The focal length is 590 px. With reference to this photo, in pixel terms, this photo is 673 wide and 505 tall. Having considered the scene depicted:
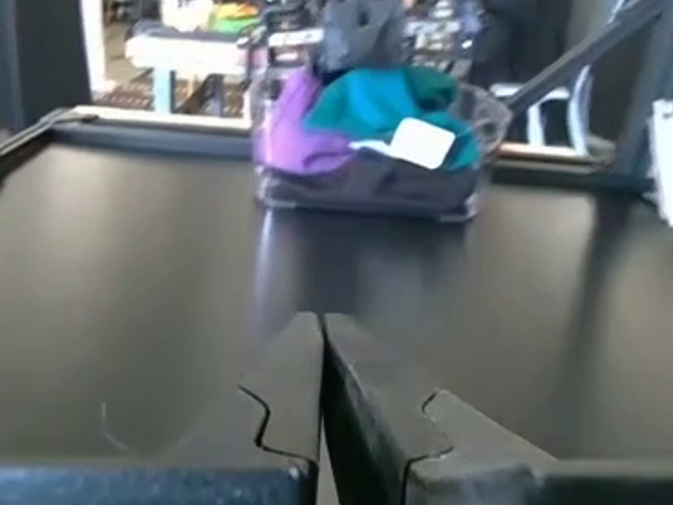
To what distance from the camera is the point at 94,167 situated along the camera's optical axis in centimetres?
66.4

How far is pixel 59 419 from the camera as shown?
30.4cm

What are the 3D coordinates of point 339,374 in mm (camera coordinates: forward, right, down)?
(86, 0, 17)

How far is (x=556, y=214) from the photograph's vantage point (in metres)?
0.66

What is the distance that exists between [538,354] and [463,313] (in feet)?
0.20

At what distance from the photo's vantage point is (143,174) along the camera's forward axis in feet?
2.17

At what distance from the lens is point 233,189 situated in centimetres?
64.4

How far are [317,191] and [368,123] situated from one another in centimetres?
8.4

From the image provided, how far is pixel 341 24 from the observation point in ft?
1.74

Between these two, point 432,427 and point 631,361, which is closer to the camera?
point 432,427

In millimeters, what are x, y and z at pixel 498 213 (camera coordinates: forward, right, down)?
(653, 170, -42)

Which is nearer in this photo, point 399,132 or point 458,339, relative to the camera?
point 458,339

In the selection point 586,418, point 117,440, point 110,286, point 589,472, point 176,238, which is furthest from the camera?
point 176,238

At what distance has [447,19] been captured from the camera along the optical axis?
549mm

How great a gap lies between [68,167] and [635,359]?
59.3 centimetres

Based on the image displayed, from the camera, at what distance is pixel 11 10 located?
3177 millimetres

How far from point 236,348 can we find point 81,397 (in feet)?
0.33

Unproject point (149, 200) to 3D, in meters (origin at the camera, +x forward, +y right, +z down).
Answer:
(0.593, -0.194, -0.054)

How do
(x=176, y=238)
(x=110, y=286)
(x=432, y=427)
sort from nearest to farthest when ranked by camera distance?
(x=432, y=427)
(x=110, y=286)
(x=176, y=238)

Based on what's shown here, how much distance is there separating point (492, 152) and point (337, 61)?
185mm

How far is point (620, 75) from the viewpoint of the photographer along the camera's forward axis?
2.623 ft

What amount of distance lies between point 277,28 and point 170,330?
1.028 ft

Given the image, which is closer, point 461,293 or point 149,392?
point 149,392
